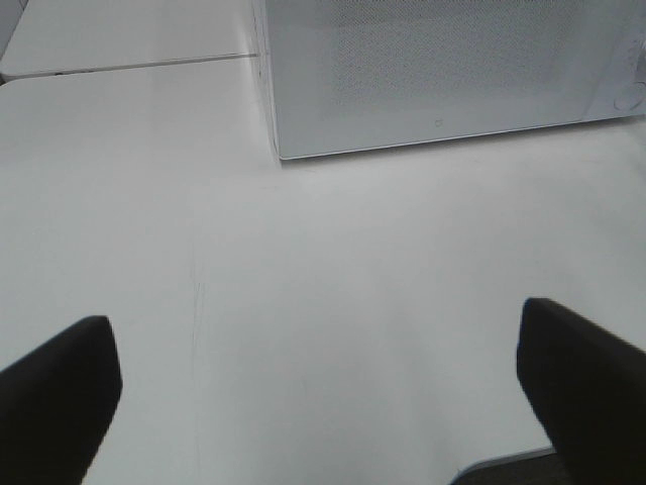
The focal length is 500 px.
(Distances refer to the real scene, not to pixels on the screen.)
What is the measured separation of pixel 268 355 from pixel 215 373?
43 millimetres

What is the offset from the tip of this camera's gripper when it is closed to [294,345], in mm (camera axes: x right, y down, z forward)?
(-22, 69, 282)

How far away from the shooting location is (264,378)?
38.4cm

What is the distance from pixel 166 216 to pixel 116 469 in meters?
0.236

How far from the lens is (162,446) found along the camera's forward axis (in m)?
0.352

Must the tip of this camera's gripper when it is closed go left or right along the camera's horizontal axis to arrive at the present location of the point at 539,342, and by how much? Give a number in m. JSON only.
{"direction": "right", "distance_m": 0.049}

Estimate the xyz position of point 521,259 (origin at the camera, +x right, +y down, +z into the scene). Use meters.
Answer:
(0.182, 0.035, 0.456)

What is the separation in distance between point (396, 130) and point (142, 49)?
1.389 feet

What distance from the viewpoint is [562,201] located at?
503 millimetres

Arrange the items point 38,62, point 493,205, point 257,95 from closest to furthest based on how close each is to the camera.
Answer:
point 493,205 < point 257,95 < point 38,62

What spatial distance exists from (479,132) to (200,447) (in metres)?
0.417

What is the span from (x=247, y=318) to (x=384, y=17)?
0.923 feet

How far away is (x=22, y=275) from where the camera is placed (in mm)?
455

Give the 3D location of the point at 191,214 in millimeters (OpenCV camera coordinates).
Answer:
(-131, -6, 503)

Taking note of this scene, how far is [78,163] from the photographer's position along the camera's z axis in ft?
1.836

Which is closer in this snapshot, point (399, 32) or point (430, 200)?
point (399, 32)

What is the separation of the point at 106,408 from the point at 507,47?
47.6 centimetres

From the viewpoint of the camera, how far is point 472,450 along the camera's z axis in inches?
13.63

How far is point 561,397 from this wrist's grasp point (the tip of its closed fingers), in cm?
5.3

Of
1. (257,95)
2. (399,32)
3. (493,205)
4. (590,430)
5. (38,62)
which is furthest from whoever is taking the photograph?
(38,62)

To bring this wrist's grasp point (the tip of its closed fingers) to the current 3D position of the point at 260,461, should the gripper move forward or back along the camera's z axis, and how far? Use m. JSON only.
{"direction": "forward", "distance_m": 0.223}

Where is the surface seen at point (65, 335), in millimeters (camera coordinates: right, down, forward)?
(-53, 24, 105)

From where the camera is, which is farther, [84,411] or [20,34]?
[20,34]

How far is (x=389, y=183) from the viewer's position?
0.526m

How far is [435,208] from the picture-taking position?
500mm

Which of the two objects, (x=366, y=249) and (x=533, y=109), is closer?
(x=366, y=249)

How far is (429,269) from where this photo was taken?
45.0 centimetres
